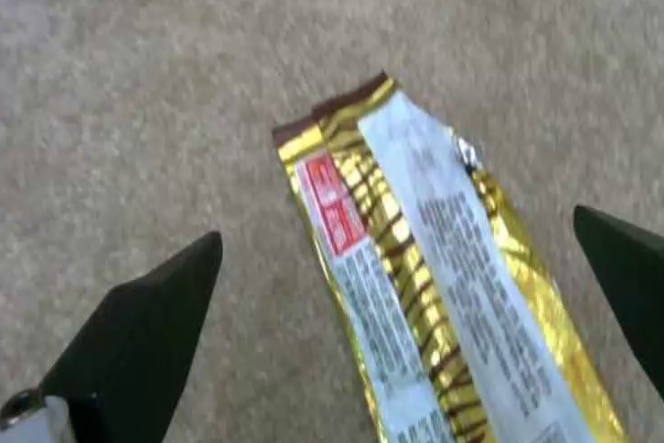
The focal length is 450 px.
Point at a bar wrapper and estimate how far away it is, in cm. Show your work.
Pixel: (436, 294)
Edges: (355, 360), (545, 268)
Span in the image = sqrt((545 - 355)^2 + (360 - 268)^2) = 211 px
Real span: about 7.0 cm
Distance = focal length * real span / span in the image = 450 * 7.0 / 211 = 14.9 cm
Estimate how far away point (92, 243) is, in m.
0.155
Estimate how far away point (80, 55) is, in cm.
18.6
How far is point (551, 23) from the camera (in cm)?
20.1
